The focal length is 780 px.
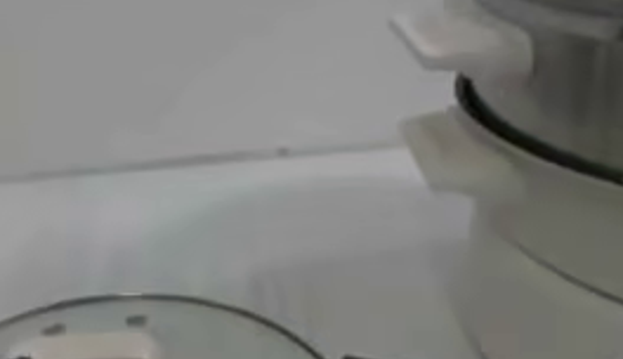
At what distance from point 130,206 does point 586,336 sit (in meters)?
0.393

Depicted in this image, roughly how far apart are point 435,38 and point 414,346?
0.196 meters

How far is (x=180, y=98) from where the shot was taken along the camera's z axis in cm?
69.9

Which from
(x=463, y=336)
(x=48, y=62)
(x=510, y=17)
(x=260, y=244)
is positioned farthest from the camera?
(x=48, y=62)

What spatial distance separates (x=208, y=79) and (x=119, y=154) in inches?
4.39

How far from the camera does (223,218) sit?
62.9cm

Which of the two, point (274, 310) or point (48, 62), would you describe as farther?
point (48, 62)

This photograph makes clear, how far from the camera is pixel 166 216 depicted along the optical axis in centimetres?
63.5

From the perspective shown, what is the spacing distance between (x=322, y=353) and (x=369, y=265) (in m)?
0.105

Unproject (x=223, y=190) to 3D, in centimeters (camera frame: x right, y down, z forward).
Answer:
(-7.9, 0.9, 67.5)

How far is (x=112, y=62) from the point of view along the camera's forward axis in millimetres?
675

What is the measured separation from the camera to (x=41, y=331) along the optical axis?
0.482 m

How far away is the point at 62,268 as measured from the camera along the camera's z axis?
1.843ft

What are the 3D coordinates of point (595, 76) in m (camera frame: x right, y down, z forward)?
(0.106, -0.039, 0.325)

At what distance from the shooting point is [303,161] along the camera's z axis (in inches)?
28.38

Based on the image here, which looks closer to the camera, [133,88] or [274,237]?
[274,237]

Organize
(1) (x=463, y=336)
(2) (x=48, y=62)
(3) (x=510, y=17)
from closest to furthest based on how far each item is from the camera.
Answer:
(3) (x=510, y=17) → (1) (x=463, y=336) → (2) (x=48, y=62)

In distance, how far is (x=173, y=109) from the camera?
70.3cm

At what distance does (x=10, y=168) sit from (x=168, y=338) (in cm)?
32.0

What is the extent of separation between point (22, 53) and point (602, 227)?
503mm

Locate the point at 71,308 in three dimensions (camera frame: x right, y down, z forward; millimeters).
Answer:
(-162, 87, 506)

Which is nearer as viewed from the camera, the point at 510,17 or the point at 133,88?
the point at 510,17

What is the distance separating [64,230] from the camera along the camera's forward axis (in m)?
0.617
